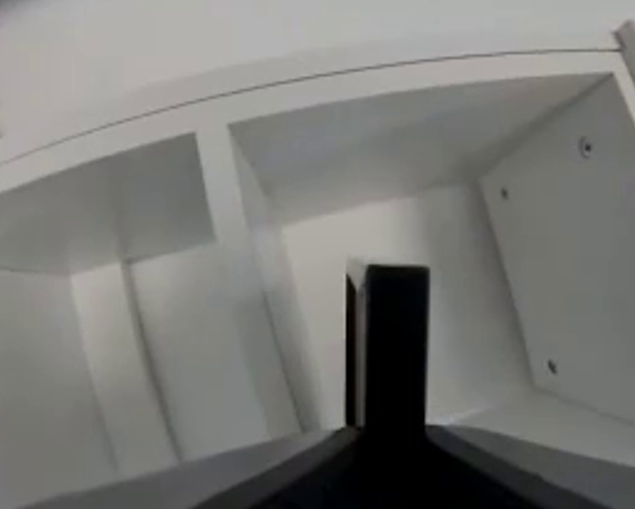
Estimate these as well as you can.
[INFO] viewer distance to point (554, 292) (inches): 11.7
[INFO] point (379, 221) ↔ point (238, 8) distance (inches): 12.6
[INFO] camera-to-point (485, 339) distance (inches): 15.2
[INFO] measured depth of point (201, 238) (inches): 14.8
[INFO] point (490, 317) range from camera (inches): 15.3
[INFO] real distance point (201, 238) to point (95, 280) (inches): 5.2
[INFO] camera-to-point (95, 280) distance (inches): 15.2
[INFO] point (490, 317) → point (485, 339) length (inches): 1.0
